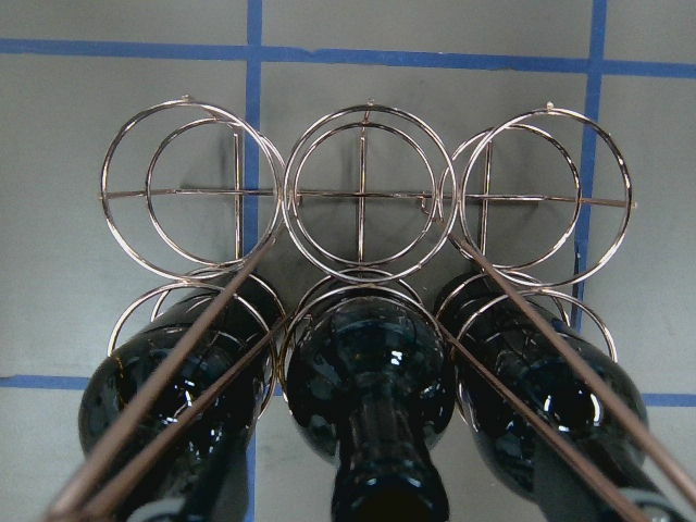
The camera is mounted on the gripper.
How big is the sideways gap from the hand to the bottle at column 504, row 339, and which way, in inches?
Just about 2.4 inches to the right.

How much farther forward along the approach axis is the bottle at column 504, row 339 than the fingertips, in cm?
Close to 8.5 centimetres.

